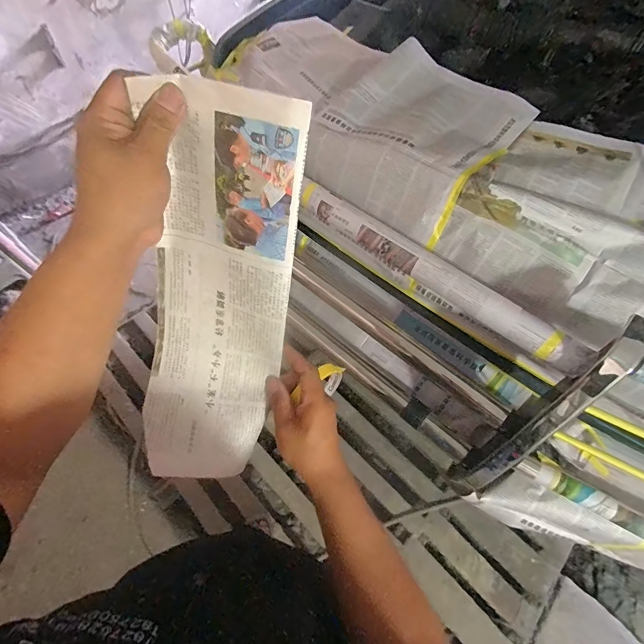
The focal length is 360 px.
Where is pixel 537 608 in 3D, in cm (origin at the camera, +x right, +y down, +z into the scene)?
(74.2, 98.7, 125.5)

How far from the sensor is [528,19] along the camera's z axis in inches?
42.12

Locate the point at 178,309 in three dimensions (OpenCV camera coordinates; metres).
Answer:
(-0.153, -0.013, 0.388)

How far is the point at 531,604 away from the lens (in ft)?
4.13

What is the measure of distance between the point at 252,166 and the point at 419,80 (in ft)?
2.28

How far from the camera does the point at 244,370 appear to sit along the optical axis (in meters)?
0.41

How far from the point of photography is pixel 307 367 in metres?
0.40

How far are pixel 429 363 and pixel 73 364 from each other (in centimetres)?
78.9

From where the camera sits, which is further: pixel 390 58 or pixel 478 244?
pixel 390 58

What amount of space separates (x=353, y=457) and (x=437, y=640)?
117.4 centimetres

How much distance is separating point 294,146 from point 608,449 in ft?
2.74

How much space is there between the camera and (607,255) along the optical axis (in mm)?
588

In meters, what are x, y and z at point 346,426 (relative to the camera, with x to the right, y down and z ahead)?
(0.108, 0.466, 1.619)

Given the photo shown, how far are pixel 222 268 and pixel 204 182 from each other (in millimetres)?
80

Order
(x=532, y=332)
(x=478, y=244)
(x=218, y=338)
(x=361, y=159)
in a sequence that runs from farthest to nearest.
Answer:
1. (x=361, y=159)
2. (x=478, y=244)
3. (x=532, y=332)
4. (x=218, y=338)

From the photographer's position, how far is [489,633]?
119.7 centimetres

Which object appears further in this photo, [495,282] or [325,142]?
[325,142]

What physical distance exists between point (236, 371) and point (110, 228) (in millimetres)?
201

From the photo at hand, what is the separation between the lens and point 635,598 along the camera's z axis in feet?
4.91

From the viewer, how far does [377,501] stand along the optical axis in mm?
1404

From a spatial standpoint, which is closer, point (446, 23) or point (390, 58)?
point (390, 58)

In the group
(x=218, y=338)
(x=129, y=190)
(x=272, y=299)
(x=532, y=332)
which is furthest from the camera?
(x=532, y=332)

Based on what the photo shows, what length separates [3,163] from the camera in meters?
1.82
